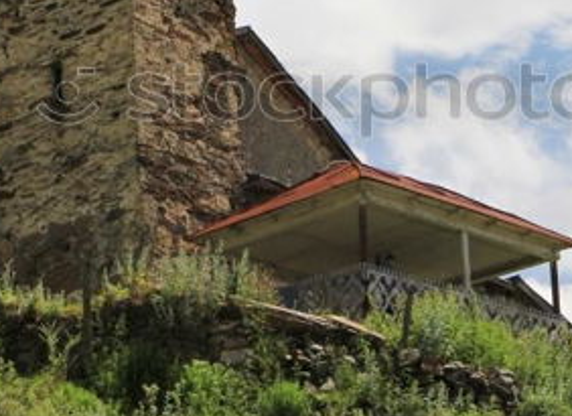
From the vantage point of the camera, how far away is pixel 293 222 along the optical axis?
26008mm

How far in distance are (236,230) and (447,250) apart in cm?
333

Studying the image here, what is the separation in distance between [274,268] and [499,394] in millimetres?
6244

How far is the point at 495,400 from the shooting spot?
73.1ft

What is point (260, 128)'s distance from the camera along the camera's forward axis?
3000 centimetres

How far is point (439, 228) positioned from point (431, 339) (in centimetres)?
404

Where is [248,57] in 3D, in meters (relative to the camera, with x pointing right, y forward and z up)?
(-0.56, 29.95, 2.24)

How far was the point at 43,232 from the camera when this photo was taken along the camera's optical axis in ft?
88.7

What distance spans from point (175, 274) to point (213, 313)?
82 cm

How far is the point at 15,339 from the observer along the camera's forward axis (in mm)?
23225

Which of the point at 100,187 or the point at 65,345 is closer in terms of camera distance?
the point at 65,345

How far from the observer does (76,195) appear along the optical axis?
88.1 ft

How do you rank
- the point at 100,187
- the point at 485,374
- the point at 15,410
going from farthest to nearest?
the point at 100,187, the point at 485,374, the point at 15,410

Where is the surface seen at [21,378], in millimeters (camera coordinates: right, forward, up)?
(-2883, 22158, -1852)

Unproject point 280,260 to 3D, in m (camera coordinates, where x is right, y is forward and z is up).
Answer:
(-0.07, 27.86, -0.73)

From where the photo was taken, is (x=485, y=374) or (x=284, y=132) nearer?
(x=485, y=374)

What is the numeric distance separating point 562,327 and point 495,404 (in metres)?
4.40

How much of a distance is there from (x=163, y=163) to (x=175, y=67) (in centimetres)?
159

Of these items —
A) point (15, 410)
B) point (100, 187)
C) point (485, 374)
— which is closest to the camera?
point (15, 410)

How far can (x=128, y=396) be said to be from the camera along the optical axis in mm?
21805

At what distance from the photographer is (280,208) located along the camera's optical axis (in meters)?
25.6

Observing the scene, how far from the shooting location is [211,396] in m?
21.0
